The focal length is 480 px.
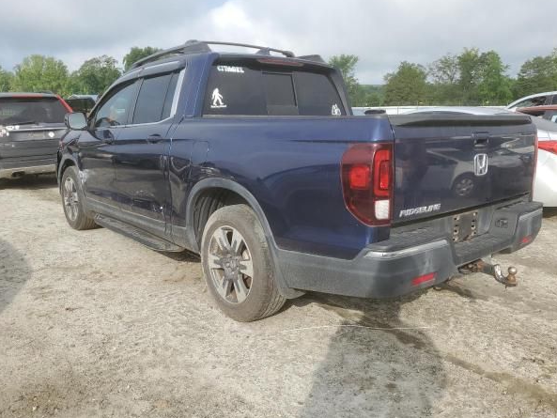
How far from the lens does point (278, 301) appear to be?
3.22 m

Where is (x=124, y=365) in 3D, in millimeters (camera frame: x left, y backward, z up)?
(915, -2873, -932)

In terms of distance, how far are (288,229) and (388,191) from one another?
66 cm

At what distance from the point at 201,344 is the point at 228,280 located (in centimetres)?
49

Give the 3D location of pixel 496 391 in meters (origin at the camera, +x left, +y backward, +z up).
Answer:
(-1.16, -2.56, -0.97)

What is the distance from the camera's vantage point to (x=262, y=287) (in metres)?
3.10

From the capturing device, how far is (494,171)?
10.4ft

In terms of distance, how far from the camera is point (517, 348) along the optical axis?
3.01 metres

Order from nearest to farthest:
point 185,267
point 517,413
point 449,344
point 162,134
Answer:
point 517,413, point 449,344, point 162,134, point 185,267

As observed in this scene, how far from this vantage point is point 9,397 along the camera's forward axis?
257 centimetres

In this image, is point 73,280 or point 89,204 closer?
point 73,280

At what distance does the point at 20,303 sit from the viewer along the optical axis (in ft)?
12.5

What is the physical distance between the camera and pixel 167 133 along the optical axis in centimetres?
378

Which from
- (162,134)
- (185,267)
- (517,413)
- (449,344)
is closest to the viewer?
(517,413)

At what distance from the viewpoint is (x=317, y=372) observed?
2.77 m

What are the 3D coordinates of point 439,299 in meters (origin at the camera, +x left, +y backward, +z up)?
(-1.26, -3.78, -0.71)

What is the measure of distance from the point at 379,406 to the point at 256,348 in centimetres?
90

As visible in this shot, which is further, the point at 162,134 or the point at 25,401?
the point at 162,134

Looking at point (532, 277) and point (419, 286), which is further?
point (532, 277)

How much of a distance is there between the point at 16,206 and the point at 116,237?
2871 millimetres

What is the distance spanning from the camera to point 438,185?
108 inches

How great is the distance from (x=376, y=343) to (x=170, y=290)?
180cm

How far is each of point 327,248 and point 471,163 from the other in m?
1.08
